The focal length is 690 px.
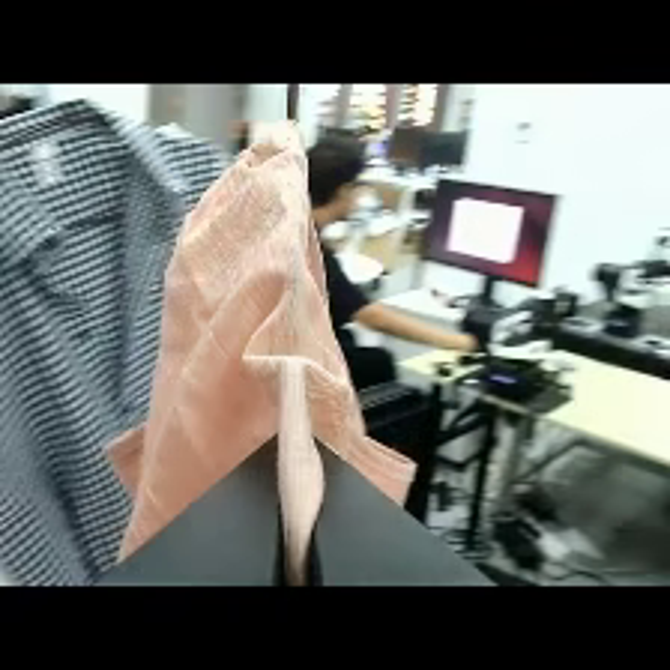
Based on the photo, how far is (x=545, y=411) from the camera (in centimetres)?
237.4

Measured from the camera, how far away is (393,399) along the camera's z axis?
8.253 ft

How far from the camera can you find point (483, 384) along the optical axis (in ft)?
7.866

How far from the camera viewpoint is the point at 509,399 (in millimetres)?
2376
